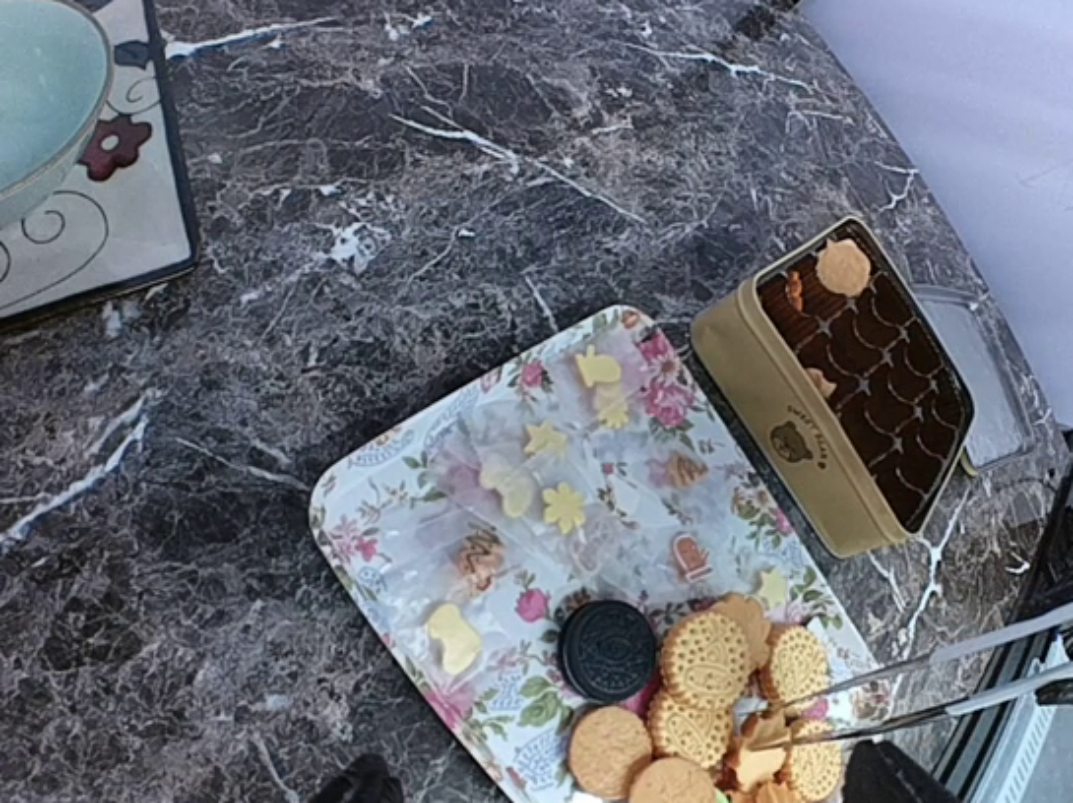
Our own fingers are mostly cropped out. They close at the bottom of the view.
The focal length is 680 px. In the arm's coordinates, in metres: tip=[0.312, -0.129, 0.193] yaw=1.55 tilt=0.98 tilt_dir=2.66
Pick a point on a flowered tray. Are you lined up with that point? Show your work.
Flowered tray: pixel (396, 510)
Going straight down, the gripper lands at: (369, 737)
Error right in the image ≈ 0.004 m
Error up in the image ≈ 0.092 m
Image right, in the arm's axes = (cos(yaw), sin(yaw)) = (cos(1.55), sin(1.55)) = (0.021, 1.000)
Image up, in the arm's axes = (-sin(yaw), cos(yaw)) = (-1.000, 0.021)
Move = error right × image right + error up × image up = 0.004 × (0.021, 1.000) + 0.092 × (-1.000, 0.021) = (-0.092, 0.006) m
New position = tip + move = (0.312, -0.129) + (-0.092, 0.006) = (0.220, -0.123) m
Length of the move = √((-0.092)² + 0.006²) = 0.092 m
Lined up (within 0.02 m)? 0.092 ≥ 0.02, so no
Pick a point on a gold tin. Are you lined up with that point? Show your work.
Gold tin: pixel (755, 367)
Going straight down, the gripper lands at: (369, 737)
Error right in the image ≈ 0.185 m
Error up in the image ≈ 0.197 m
Image right, in the arm's axes = (cos(yaw), sin(yaw)) = (cos(1.55), sin(1.55)) = (0.021, 1.000)
Image up, in the arm's axes = (-sin(yaw), cos(yaw)) = (-1.000, 0.021)
Move = error right × image right + error up × image up = 0.185 × (0.021, 1.000) + 0.197 × (-1.000, 0.021) = (-0.193, 0.189) m
New position = tip + move = (0.312, -0.129) + (-0.193, 0.189) = (0.119, 0.060) m
Length of the move = √((-0.193)² + 0.189²) = 0.270 m
Lined up (within 0.02 m)? 0.270 ≥ 0.02, so no
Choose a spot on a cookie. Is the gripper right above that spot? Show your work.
Cookie: pixel (611, 746)
Going straight down, the gripper lands at: (369, 737)
Error right in the image ≈ 0.103 m
Error up in the image ≈ -0.002 m
Image right, in the arm's axes = (cos(yaw), sin(yaw)) = (cos(1.55), sin(1.55)) = (0.021, 1.000)
Image up, in the arm's axes = (-sin(yaw), cos(yaw)) = (-1.000, 0.021)
Move = error right × image right + error up × image up = 0.103 × (0.021, 1.000) + (-0.002) × (-1.000, 0.021) = (0.004, 0.103) m
New position = tip + move = (0.312, -0.129) + (0.004, 0.103) = (0.316, -0.026) m
Length of the move = √(0.004² + 0.103²) = 0.103 m
Lined up (within 0.02 m)? 0.103 ≥ 0.02, so no
